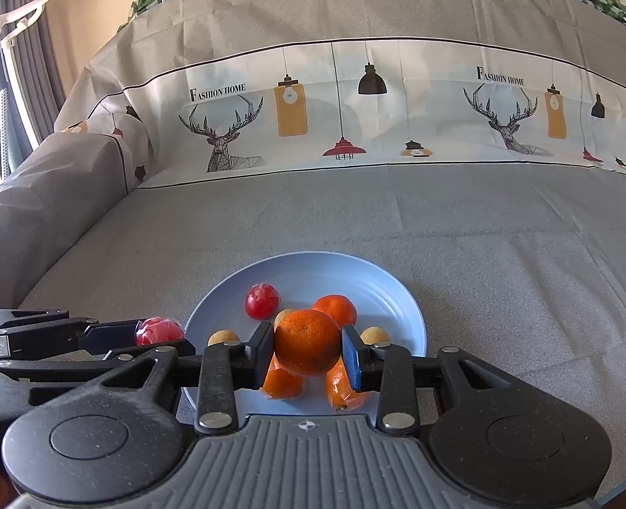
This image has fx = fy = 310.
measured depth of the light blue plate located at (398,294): 10.2 inches
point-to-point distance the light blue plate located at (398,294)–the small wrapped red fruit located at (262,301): 4.7 inches
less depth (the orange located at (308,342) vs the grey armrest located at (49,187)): The orange
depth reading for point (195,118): 23.8 inches
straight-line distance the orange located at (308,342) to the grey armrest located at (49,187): 19.1 inches
